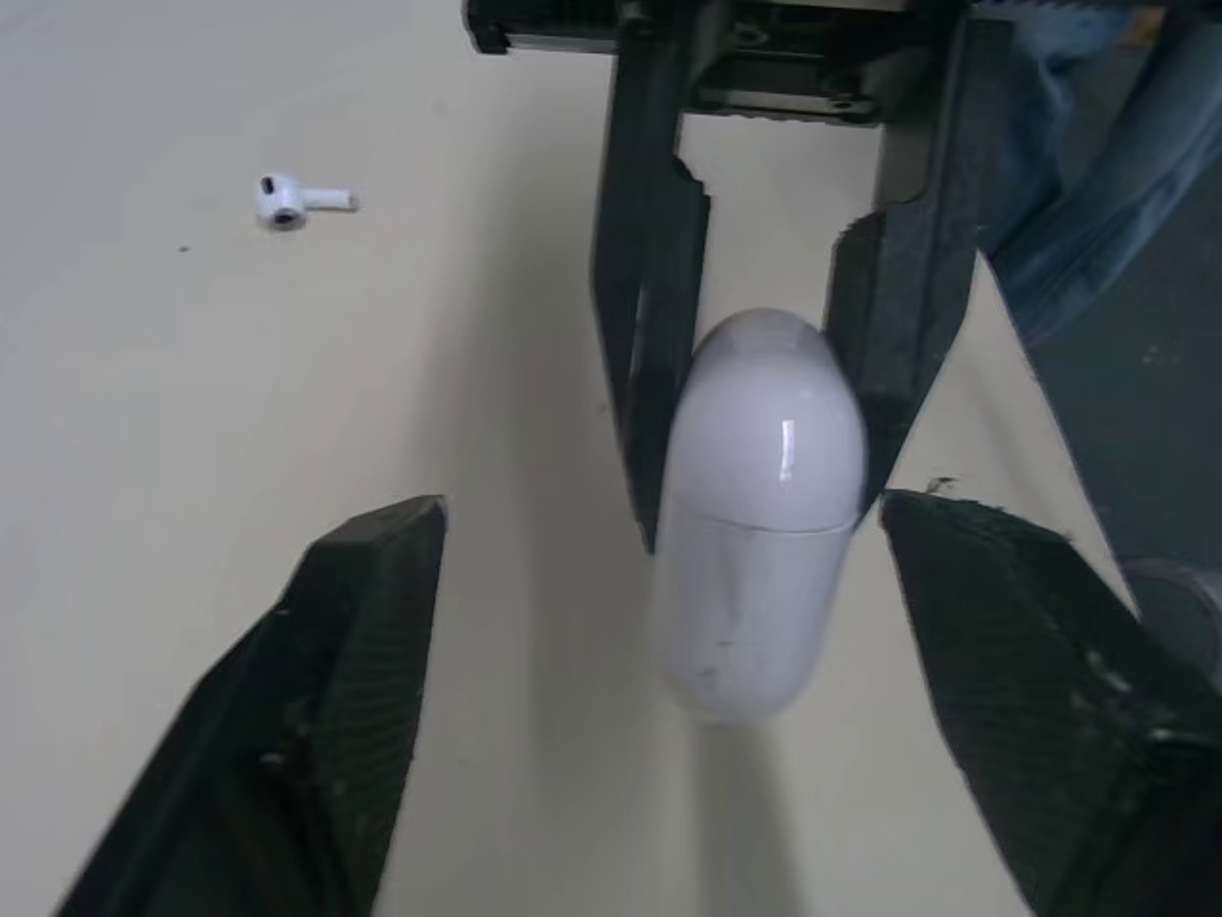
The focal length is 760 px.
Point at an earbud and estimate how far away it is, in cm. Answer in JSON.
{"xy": [281, 201], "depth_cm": 22.1}
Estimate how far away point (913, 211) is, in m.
0.096
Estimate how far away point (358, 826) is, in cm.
6.7
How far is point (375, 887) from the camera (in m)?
0.069
